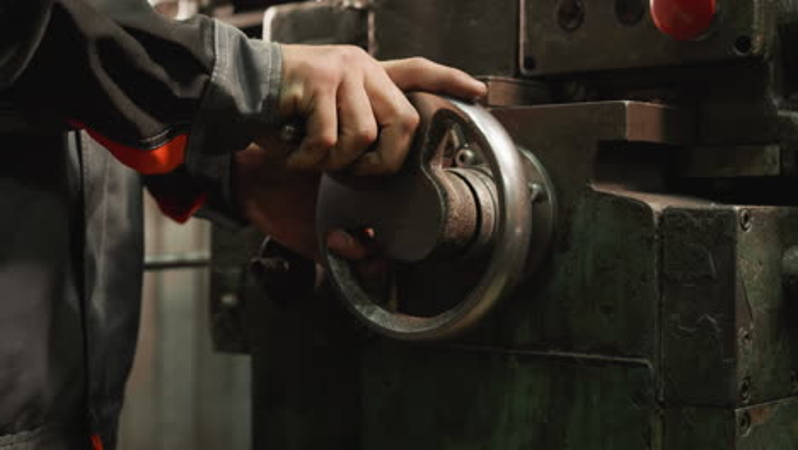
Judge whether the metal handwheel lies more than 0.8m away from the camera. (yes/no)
yes

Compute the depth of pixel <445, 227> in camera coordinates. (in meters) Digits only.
1.22

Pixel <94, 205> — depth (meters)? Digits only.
1.36

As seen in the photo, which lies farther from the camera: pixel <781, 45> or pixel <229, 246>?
pixel <229, 246>

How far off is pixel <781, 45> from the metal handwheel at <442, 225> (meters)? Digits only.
0.31

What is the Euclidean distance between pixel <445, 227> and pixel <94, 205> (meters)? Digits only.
0.33

